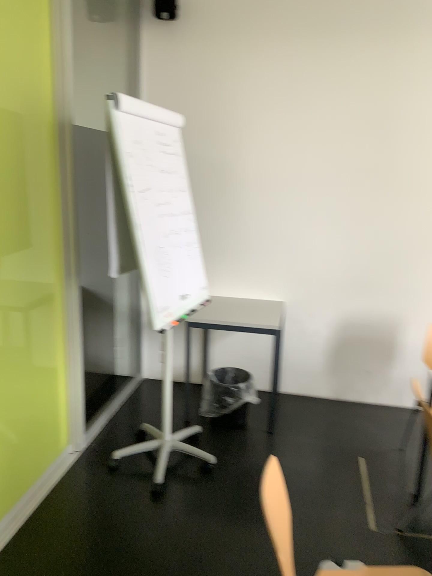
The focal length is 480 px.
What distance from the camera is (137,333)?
3842mm

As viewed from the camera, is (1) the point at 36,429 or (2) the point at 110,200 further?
(2) the point at 110,200

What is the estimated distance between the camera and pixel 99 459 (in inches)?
108

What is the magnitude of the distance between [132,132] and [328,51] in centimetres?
167

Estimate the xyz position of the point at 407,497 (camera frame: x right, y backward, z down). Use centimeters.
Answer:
(99, -247, 111)

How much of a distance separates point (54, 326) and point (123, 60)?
6.68ft

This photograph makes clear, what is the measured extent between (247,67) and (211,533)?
110 inches

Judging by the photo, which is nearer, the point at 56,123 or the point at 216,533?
the point at 216,533

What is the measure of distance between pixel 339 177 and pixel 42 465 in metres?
2.52

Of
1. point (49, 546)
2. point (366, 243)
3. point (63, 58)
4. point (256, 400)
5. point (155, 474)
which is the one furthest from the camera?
point (256, 400)

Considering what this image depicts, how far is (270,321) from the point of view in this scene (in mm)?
3025

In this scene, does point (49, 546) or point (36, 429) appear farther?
point (36, 429)

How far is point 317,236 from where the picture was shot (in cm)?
337

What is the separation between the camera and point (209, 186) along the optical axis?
3.45 m

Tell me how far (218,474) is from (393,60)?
273 cm

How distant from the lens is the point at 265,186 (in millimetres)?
3365

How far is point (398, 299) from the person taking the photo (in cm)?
334

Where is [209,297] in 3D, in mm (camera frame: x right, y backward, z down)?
(-40, -3248, 104)

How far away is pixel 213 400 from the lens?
3.14 meters

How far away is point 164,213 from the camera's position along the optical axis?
8.05 ft

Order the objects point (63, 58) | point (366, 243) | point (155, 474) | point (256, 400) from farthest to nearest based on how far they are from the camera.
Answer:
1. point (256, 400)
2. point (366, 243)
3. point (155, 474)
4. point (63, 58)

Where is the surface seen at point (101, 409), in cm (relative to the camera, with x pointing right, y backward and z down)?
(-77, -322, 86)

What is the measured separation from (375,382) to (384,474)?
924 mm
